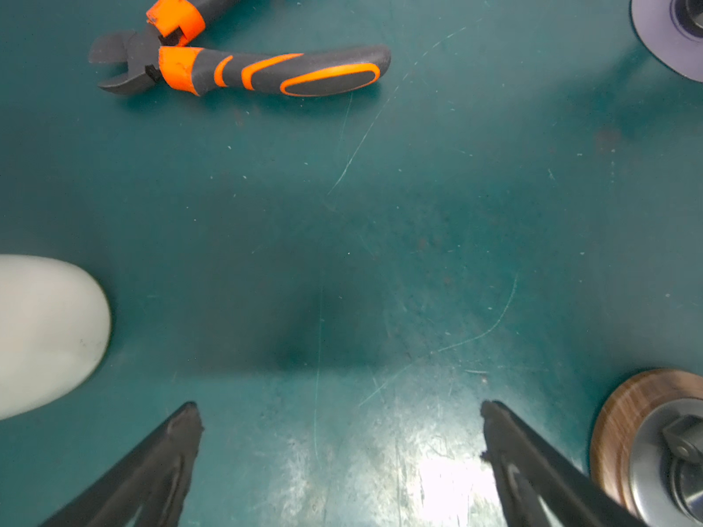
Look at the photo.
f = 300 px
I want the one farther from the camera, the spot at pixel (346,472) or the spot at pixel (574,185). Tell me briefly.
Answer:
Looks like the spot at pixel (574,185).
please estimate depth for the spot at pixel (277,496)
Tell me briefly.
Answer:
The depth is 14.4 cm.
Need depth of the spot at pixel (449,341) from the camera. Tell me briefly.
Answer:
It's 15.9 cm away.
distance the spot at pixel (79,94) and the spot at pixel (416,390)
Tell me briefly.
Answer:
Roughly 23.5 cm.
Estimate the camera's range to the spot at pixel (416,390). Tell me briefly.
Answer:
The depth is 15.5 cm.
